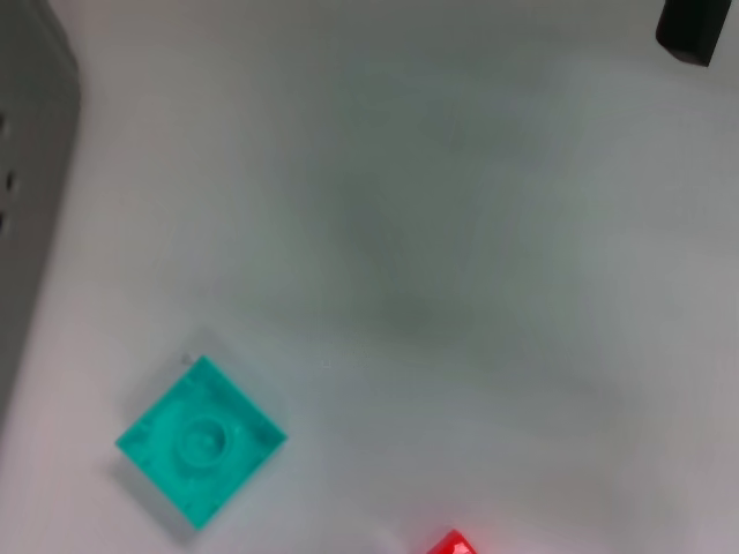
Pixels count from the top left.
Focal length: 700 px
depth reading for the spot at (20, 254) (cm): 17.8
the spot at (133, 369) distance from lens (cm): 19.9
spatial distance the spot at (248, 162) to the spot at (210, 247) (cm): 2.9
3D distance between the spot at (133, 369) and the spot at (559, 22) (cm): 16.7
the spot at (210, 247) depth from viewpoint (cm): 20.7
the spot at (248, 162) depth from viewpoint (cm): 21.2
